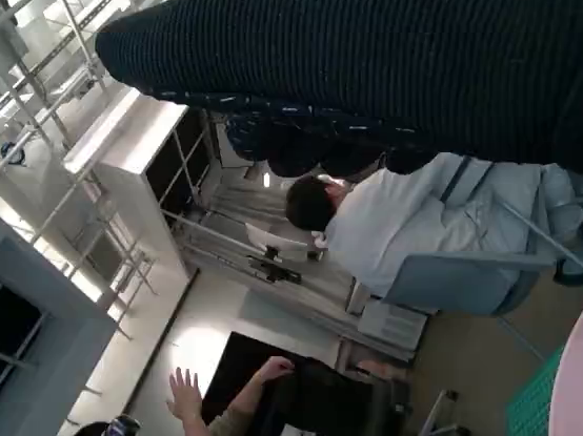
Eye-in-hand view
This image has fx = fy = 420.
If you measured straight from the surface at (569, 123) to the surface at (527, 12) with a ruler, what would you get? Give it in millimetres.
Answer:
17 mm.
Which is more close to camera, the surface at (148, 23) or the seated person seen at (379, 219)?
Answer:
The surface at (148, 23).
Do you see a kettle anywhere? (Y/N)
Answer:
N.
